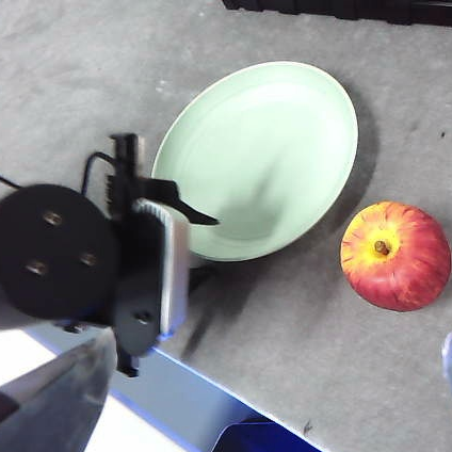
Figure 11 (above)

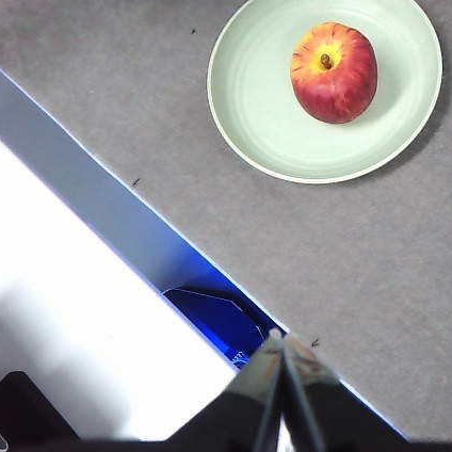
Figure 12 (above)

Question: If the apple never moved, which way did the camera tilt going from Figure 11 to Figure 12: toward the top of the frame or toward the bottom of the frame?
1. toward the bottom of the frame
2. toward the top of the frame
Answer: 1

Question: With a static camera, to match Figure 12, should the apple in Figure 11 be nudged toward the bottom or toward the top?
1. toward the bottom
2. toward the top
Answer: 2

